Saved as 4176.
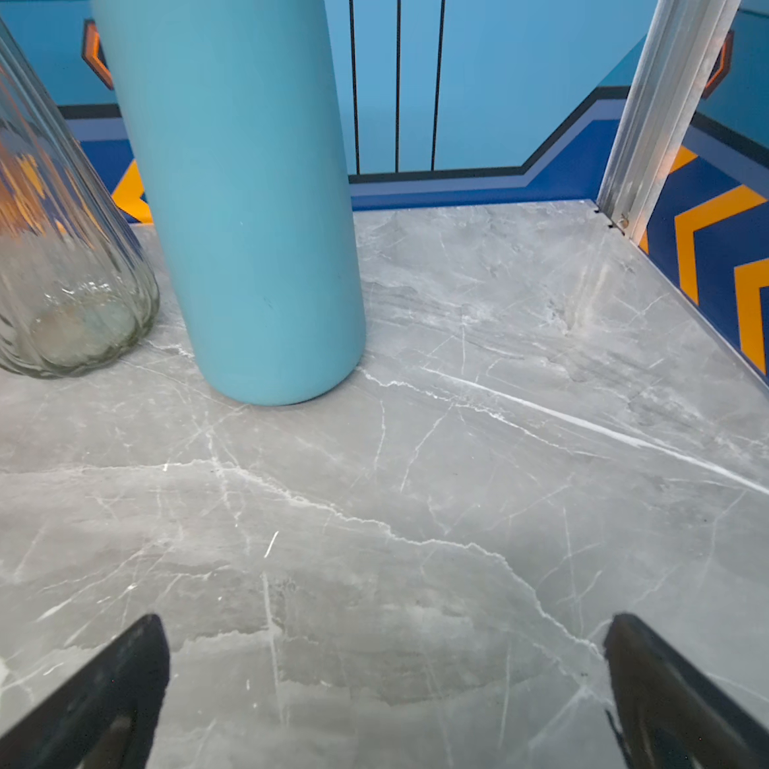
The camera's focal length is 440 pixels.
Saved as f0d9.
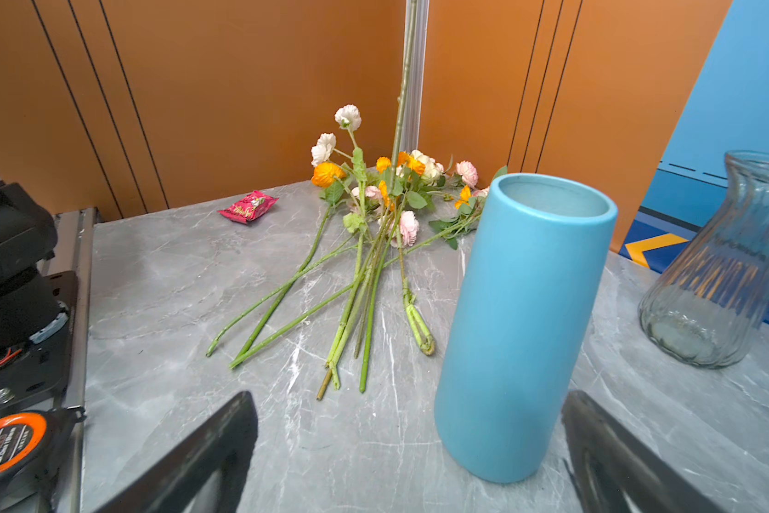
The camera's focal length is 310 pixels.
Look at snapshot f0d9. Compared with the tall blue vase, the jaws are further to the left in the image.
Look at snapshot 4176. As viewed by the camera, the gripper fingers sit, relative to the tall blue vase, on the right.
